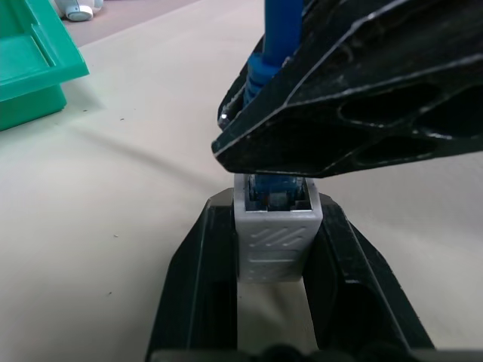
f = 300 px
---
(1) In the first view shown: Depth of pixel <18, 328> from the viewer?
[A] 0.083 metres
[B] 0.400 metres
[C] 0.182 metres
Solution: [A] 0.083 metres
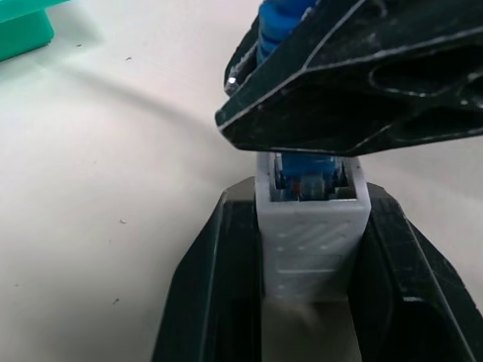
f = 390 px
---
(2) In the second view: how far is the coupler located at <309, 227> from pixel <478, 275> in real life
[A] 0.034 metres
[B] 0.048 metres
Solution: [B] 0.048 metres
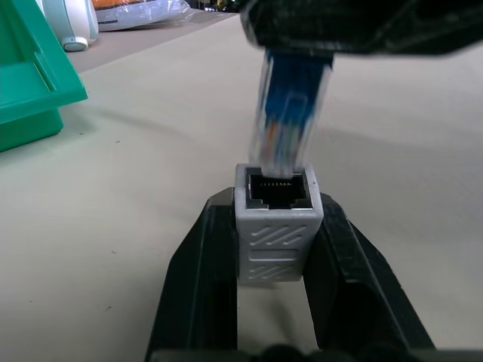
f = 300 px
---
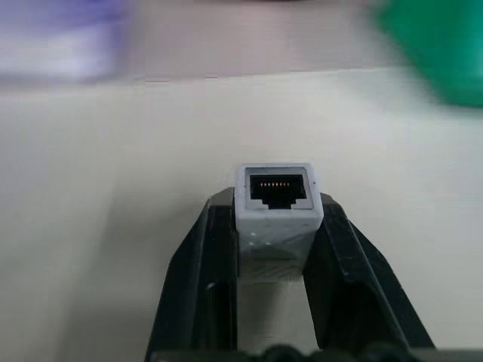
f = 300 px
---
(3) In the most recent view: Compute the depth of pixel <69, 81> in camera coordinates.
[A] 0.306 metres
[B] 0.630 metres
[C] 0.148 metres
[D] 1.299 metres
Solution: [C] 0.148 metres
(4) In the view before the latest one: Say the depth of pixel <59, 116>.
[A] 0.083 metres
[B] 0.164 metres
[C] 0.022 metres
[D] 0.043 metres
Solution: [B] 0.164 metres
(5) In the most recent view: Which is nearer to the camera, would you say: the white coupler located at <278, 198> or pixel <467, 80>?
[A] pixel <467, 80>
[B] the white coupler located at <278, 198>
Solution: [B] the white coupler located at <278, 198>
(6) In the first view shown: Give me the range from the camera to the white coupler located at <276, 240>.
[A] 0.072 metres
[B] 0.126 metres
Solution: [A] 0.072 metres
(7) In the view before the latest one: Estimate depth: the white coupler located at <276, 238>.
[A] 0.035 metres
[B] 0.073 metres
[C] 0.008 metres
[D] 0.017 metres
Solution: [B] 0.073 metres
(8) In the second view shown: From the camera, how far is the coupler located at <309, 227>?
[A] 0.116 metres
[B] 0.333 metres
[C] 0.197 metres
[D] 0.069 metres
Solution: [D] 0.069 metres
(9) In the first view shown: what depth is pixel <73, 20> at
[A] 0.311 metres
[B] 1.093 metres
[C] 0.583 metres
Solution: [A] 0.311 metres
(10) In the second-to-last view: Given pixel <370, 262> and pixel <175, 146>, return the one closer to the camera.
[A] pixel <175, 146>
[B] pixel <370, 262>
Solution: [B] pixel <370, 262>
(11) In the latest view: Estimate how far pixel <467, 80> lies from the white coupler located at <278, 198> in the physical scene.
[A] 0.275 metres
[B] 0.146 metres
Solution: [B] 0.146 metres
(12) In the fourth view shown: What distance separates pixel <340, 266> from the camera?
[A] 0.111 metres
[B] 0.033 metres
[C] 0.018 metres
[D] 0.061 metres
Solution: [D] 0.061 metres
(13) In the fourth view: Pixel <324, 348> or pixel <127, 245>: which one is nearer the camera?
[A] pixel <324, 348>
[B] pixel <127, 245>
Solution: [A] pixel <324, 348>
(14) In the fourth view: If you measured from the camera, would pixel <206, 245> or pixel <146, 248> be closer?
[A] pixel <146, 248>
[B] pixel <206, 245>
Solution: [B] pixel <206, 245>
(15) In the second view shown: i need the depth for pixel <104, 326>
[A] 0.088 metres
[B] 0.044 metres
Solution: [A] 0.088 metres
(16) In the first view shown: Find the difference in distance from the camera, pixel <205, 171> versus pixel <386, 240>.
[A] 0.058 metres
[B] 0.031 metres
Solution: [B] 0.031 metres
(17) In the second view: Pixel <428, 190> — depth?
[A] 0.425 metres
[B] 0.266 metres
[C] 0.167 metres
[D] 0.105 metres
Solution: [D] 0.105 metres
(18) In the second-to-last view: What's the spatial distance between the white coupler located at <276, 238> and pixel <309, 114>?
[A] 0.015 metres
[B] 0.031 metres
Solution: [B] 0.031 metres
